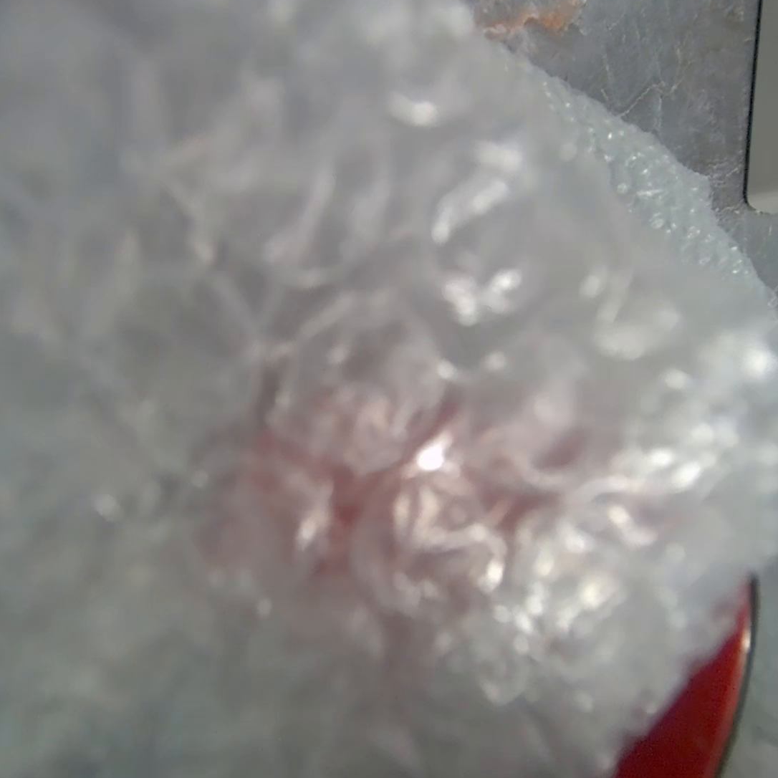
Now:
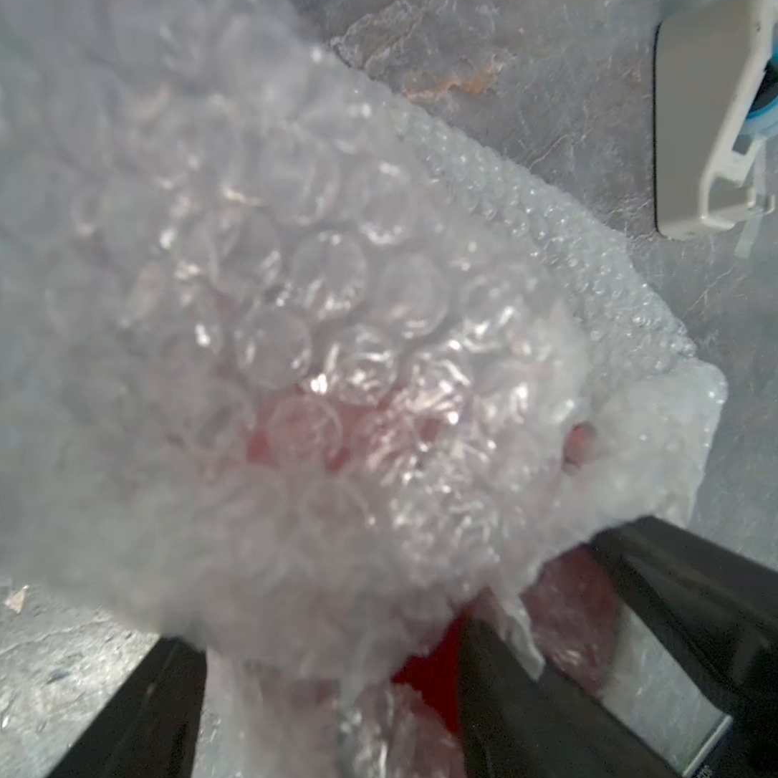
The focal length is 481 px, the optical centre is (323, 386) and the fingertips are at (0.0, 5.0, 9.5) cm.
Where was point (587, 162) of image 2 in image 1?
[675, 118]
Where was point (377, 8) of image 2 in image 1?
out of view
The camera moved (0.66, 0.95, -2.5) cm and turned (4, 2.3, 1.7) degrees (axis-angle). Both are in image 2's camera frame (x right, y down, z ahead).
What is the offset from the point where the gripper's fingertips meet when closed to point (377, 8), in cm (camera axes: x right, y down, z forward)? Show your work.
In image 1: out of view, so can't triangulate
Depth by eye ≈ 17.1 cm
Right of the camera ≈ 1.9 cm
Down from the camera ≈ -12.6 cm
Offset = (right, down, depth) - fingertips = (1.9, -12.6, 17.1) - (0.0, 5.0, 9.5) = (1.9, -17.6, 7.6) cm
Is that point where the fingertips would close? no
